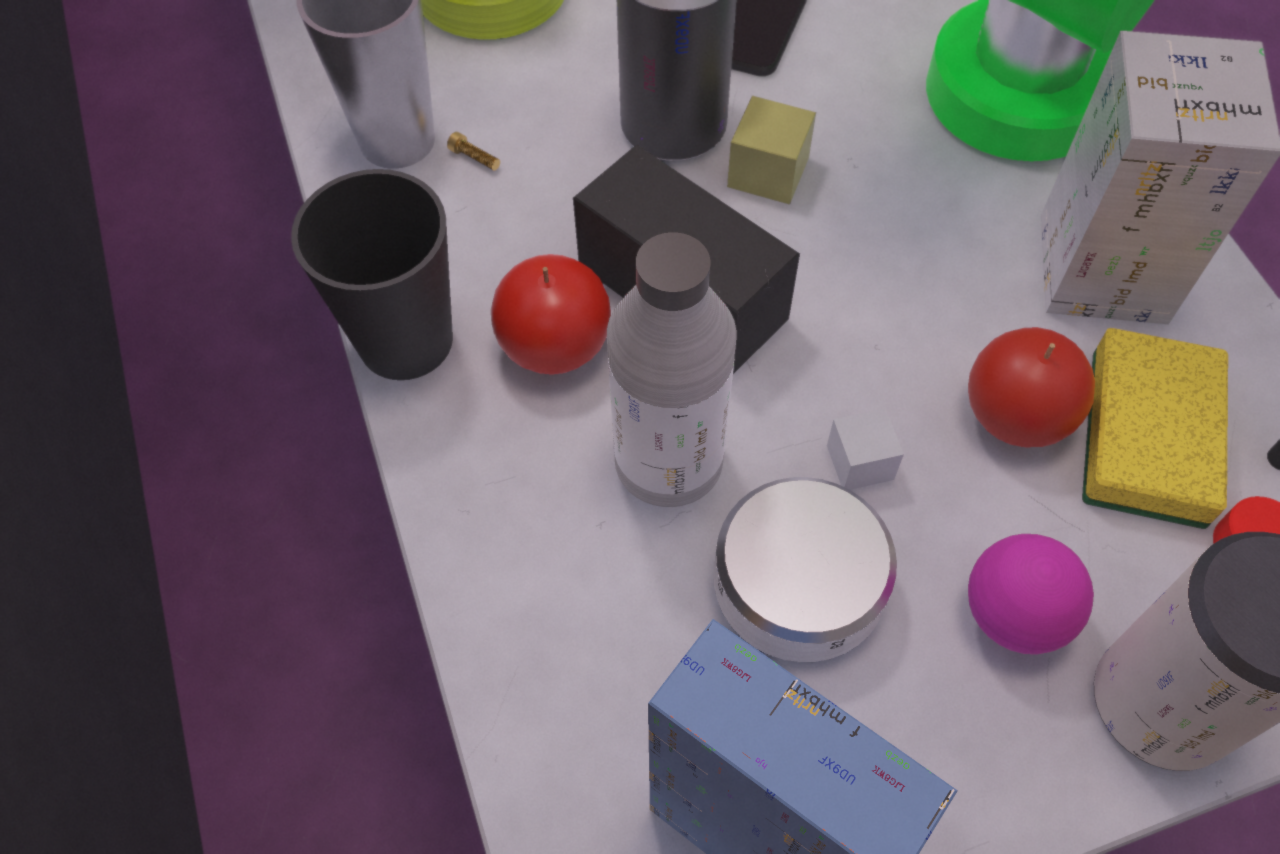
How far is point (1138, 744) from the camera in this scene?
52.8 cm

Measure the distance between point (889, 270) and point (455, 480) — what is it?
10.78 inches

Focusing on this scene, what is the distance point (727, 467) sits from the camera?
61.8cm

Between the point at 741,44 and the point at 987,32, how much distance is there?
0.15 m

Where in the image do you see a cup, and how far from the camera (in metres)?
[375, 248], 0.632 metres

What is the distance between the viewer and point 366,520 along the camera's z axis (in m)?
1.30

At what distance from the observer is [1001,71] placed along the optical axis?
698 mm

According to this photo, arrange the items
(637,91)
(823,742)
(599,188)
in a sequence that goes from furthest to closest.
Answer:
(637,91) > (599,188) > (823,742)

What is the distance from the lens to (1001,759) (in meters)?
0.54

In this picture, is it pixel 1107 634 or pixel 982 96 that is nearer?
pixel 1107 634

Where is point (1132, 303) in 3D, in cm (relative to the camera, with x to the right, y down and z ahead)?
(26.8, -6.7, 64.7)

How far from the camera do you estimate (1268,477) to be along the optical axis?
612 millimetres

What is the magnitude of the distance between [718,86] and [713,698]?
407 mm

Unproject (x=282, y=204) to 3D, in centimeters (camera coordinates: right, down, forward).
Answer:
(-45.9, -28.5, 152.2)

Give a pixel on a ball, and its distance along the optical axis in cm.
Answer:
(1030,593), 52.6 cm

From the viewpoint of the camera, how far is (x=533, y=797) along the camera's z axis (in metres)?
0.54

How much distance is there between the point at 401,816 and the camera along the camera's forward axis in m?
1.14

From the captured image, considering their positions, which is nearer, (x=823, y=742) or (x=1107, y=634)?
(x=823, y=742)

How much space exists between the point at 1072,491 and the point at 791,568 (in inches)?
6.51
